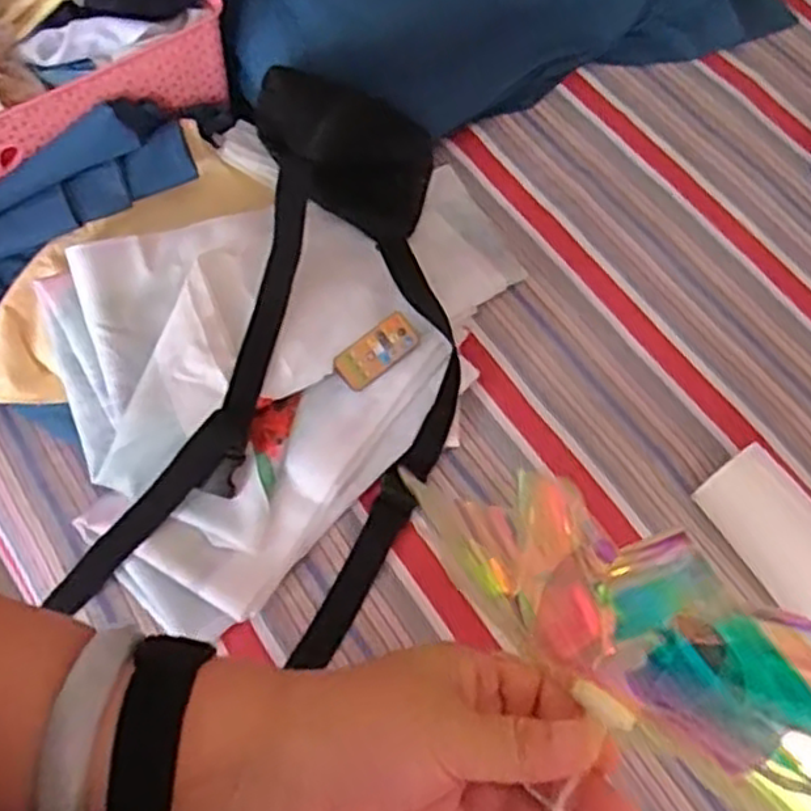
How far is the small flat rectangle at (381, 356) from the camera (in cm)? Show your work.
Opposite edges: (341, 379), (411, 323)
True size ≈ 8.7 cm
Apparent size = √((411 − 341)² + (379 − 323)²) = 90 px
Focal length ≈ 840 px
Depth = focal length × true size / apparent size = 840 × 8.7 / 90 = 81.2 cm
